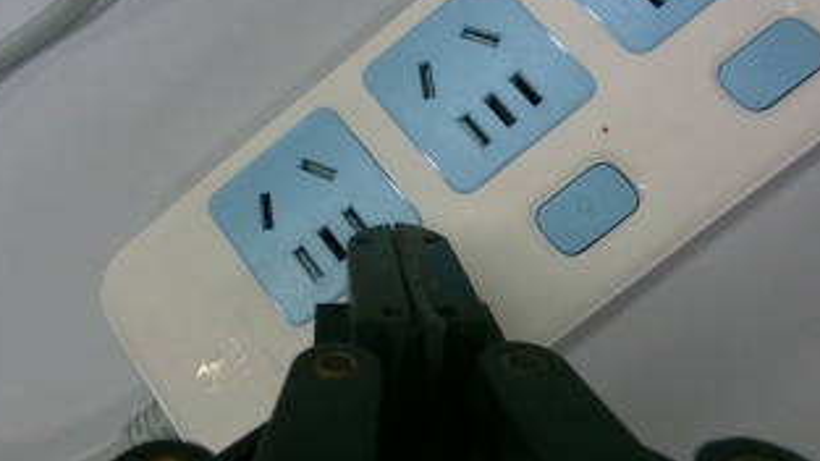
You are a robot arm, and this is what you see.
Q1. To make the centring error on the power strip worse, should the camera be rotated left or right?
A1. left

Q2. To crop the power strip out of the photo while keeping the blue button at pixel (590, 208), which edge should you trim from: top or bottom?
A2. top

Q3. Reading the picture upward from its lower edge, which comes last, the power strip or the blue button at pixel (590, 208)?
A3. the power strip

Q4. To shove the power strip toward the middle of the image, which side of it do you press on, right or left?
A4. right

